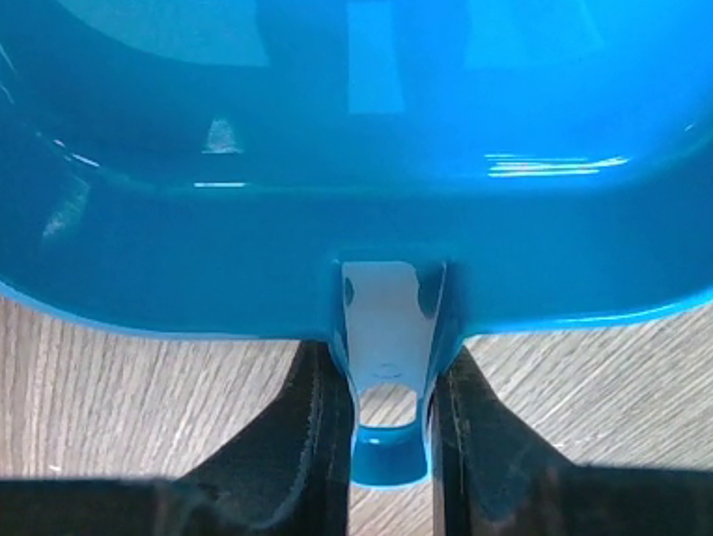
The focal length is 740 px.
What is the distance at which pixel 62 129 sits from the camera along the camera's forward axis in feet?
0.361

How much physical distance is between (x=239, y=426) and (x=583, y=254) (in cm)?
10.7

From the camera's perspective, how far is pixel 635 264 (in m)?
0.104

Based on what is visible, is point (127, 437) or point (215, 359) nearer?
point (215, 359)

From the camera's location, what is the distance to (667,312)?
100 mm

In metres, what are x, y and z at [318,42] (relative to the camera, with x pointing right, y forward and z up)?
(-0.005, 0.100, 0.031)

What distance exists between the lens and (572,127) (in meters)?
0.110

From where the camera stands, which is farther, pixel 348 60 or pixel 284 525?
pixel 348 60

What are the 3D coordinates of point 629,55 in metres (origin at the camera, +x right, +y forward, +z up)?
(0.039, 0.100, 0.030)

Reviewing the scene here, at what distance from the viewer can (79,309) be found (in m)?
0.103

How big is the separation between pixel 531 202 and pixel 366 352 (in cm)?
3.6

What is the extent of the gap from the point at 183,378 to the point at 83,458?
0.053m

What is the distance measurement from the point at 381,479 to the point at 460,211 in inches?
2.21

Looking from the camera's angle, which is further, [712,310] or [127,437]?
[127,437]

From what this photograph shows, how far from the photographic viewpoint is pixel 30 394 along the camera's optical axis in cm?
17.0

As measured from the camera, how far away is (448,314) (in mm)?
111

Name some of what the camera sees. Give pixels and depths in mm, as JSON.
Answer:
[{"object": "blue dustpan", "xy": [372, 55], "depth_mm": 101}]

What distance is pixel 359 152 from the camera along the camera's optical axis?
0.375 ft
